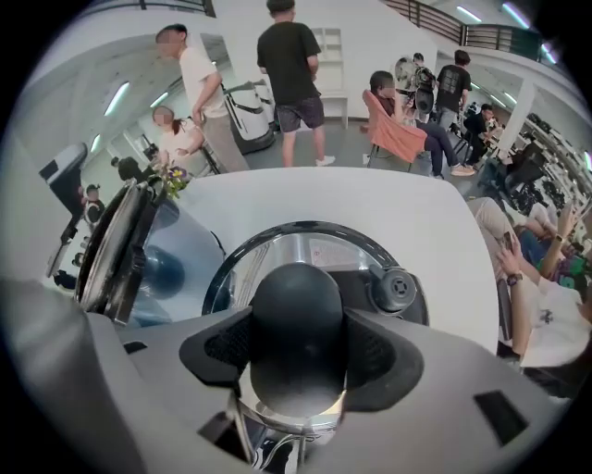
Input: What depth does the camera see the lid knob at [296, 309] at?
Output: Around 8.9 centimeters
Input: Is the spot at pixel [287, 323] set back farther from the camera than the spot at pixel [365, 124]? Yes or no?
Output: No
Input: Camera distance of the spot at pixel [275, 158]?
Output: Around 194.7 centimeters
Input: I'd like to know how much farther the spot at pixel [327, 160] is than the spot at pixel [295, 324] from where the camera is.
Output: Around 163.2 centimeters
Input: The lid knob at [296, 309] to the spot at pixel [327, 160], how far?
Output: Around 200.1 centimeters
